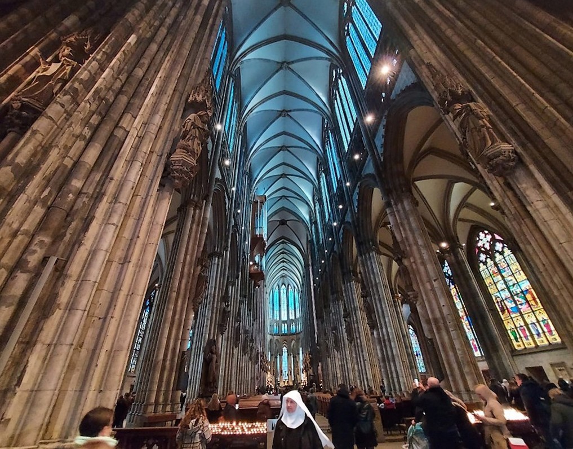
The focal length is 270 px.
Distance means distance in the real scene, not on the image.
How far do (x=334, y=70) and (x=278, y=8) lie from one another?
184 inches

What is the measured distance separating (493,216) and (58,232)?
18072mm

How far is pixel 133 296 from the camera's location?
369 cm

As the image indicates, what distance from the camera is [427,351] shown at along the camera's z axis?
7887 mm

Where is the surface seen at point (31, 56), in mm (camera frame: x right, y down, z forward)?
(-3636, -2396, 3854)

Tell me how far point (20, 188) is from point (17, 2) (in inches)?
152

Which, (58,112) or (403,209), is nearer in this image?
(58,112)

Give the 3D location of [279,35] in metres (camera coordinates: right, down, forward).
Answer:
(-0.45, -11.48, 16.48)

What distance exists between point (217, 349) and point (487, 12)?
13.5m

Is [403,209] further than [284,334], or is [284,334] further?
[284,334]

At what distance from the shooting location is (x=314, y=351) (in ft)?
97.6

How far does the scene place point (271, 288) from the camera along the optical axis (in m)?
45.2

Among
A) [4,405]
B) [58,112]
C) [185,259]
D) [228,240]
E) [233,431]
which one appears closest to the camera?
[4,405]

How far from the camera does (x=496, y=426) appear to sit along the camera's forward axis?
10.1ft

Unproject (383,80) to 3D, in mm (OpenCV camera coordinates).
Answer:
(3770, -5578, 10523)

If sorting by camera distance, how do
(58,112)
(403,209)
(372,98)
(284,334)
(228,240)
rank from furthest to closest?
(284,334) > (228,240) > (372,98) > (403,209) > (58,112)

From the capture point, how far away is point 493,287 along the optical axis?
14.9 metres

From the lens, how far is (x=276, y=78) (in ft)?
62.3

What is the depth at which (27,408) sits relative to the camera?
2.36 metres

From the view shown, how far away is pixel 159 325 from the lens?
23.0 ft

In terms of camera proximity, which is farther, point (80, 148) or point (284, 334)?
point (284, 334)

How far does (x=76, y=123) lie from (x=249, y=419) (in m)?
7.53

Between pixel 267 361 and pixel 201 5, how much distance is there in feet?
118
